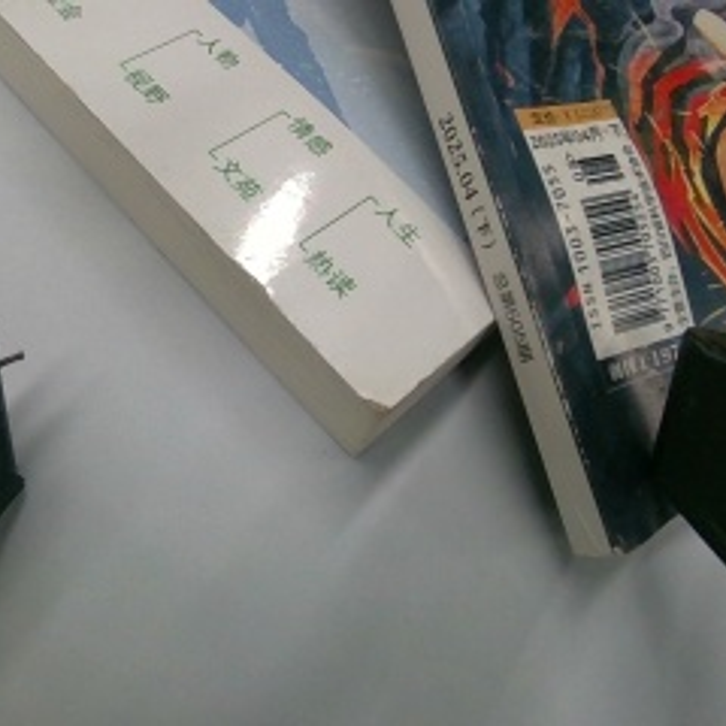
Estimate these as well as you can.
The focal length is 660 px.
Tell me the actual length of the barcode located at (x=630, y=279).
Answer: Approx. 2.1 cm.
